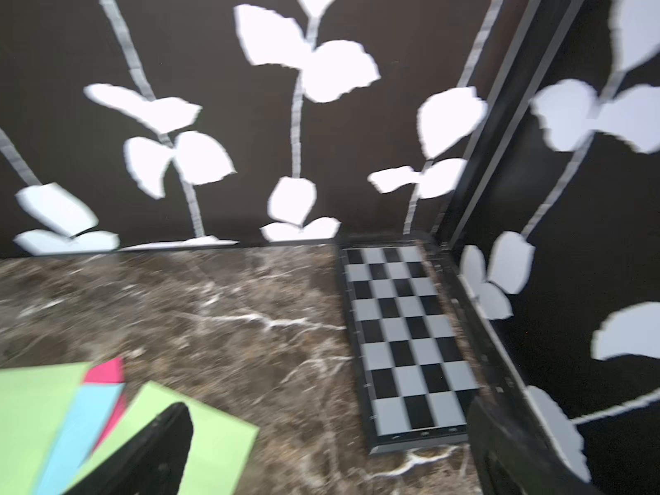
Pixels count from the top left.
From the camera's point of view, is the green sheet @ x=218, y=437 or the black-and-grey checkerboard @ x=402, y=339 farther away?
black-and-grey checkerboard
How far is it from the black-and-grey checkerboard @ x=402, y=339 over to the green sheet @ x=218, y=437? In millimeters, please.
242
how far away is the spot at x=143, y=83 from the camera in this shot
In millimeters, please.
323
When you look at this picture and think about how far things are from the camera, which would you say is nearer, the spot at x=344, y=249 or the spot at x=238, y=112?
spot at x=238, y=112
Work out how far the spot at x=143, y=83 is from the spot at x=344, y=249. In millimeters, please.
333
For this image, determine the depth of the spot at x=583, y=255. In millimeters, please.
347
